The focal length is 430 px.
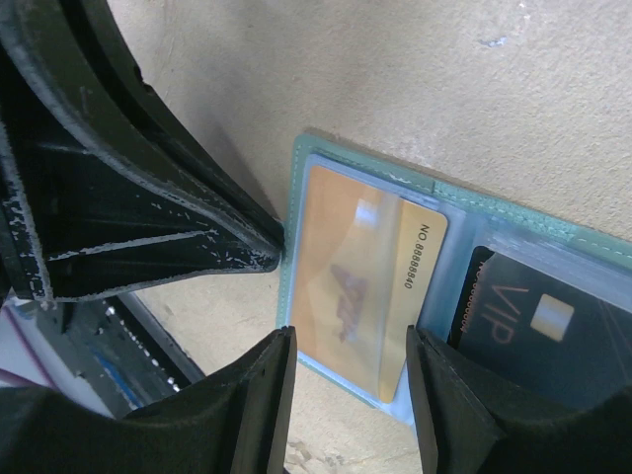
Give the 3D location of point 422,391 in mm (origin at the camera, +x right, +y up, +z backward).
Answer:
(29, -42, -114)

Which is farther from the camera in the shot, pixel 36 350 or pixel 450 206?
pixel 36 350

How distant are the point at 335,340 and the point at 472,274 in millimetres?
76

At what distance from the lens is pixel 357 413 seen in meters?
0.20

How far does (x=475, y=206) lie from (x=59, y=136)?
0.12 m

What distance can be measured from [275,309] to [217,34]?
12.3cm

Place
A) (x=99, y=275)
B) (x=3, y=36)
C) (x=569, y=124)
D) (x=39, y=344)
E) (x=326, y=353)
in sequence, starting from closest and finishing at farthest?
1. (x=3, y=36)
2. (x=569, y=124)
3. (x=99, y=275)
4. (x=326, y=353)
5. (x=39, y=344)

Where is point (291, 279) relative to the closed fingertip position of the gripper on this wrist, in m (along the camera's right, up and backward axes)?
(-0.022, 0.019, -0.040)

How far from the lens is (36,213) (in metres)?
0.12

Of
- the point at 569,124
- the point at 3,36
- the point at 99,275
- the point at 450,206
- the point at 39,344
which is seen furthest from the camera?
the point at 39,344

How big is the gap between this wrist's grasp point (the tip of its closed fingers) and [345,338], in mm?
29

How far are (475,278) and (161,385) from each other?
0.26 m

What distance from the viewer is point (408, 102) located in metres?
0.14

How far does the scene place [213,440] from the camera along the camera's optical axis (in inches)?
2.57

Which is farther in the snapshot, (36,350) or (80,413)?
(36,350)

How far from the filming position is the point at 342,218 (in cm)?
15.7

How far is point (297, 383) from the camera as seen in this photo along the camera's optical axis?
0.715 ft

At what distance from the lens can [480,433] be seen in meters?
0.06

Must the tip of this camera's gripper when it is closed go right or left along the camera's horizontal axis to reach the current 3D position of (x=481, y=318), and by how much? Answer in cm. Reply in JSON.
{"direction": "right", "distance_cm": 3.6}

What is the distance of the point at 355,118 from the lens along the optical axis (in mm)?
149

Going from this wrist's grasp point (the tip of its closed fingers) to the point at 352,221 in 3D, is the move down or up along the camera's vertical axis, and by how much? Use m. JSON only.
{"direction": "up", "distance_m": 0.043}

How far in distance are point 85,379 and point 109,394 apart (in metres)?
0.04

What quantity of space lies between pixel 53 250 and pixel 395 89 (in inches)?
4.63

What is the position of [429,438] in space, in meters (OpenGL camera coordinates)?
(0.028, -0.050, -0.104)

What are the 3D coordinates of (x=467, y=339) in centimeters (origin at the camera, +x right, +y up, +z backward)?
(4.6, -3.1, -12.6)

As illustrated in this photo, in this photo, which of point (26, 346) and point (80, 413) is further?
point (26, 346)

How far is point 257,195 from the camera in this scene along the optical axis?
0.627 ft
